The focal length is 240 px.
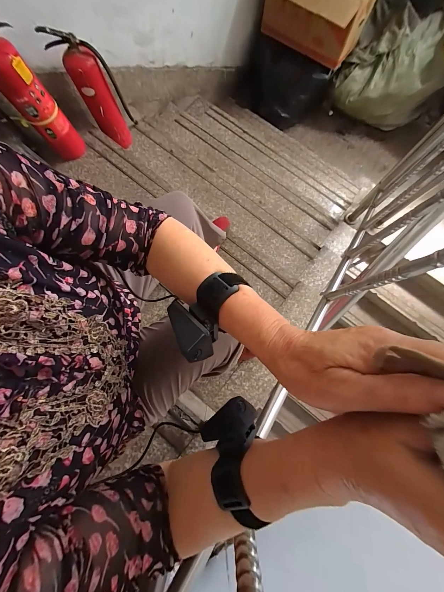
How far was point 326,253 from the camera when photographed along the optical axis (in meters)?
1.15

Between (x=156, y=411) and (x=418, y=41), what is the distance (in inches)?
110.29

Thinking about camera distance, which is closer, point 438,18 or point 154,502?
point 154,502

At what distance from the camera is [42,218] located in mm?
205

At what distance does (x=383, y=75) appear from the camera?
173.5 centimetres

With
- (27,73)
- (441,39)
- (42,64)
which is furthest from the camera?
(441,39)

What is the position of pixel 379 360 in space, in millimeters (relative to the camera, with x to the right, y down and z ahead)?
(94, 39, 144)

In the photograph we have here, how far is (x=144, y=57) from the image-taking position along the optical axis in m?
1.12

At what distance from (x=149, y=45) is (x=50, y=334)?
59.93 inches

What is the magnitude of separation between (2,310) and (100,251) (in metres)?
0.10

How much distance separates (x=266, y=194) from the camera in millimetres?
1377

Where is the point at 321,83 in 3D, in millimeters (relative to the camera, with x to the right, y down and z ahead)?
(725, -1548, 1696)

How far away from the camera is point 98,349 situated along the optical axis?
0.28 m

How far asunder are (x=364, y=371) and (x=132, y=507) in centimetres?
25.1

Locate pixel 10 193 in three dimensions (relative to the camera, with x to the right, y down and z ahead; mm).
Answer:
(-166, -80, 182)

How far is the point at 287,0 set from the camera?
1.31m

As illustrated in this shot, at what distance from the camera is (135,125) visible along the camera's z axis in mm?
1193

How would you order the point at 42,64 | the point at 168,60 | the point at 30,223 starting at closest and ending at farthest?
the point at 30,223
the point at 42,64
the point at 168,60

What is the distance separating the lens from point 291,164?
1.55m

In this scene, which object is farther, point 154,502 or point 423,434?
point 154,502

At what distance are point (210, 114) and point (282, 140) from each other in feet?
1.86

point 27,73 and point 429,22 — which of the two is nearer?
point 27,73

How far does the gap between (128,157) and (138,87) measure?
44.1 cm
